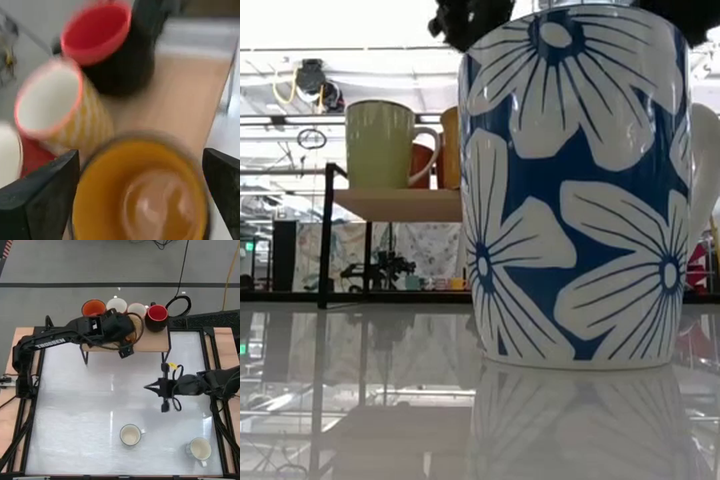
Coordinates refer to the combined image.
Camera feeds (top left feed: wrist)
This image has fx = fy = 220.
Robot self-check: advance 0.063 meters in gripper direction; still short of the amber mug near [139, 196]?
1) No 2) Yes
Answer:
2)
